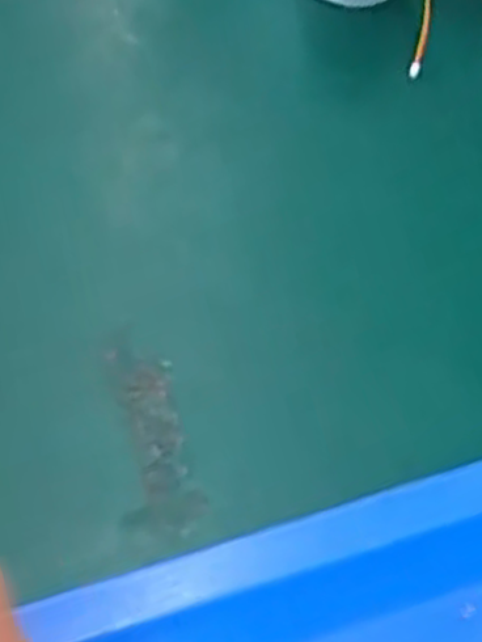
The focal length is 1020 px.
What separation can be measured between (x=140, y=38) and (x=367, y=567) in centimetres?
25.7

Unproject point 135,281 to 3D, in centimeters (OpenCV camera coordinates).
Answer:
(-3.8, -1.4, 35.9)

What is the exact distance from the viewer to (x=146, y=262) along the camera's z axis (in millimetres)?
366

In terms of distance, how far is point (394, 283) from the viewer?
36.6 centimetres

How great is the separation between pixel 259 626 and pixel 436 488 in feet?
0.20

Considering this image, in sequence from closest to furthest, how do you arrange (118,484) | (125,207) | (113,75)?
(118,484), (125,207), (113,75)

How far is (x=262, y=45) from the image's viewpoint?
43.9 centimetres

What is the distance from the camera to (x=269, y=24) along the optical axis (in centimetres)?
44.9

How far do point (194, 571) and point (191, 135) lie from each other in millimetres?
203

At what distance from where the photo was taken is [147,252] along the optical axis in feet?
1.21

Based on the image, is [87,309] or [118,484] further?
[87,309]

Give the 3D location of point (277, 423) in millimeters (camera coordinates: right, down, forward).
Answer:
(11, 33, 327)

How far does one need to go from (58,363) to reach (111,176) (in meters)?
0.09

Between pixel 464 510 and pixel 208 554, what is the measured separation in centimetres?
7.2

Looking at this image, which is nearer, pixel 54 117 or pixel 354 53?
pixel 54 117

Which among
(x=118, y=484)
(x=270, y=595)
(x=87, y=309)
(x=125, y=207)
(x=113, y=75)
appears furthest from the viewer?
(x=113, y=75)

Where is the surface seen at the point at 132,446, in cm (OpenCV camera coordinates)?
(-3.4, 3.9, 31.7)

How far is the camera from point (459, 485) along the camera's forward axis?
0.29 m

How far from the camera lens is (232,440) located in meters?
0.32

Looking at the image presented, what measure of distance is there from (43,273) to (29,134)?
0.07 meters

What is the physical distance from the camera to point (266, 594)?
10.47 inches

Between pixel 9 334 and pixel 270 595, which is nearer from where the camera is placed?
pixel 270 595

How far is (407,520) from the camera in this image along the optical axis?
10.98 inches
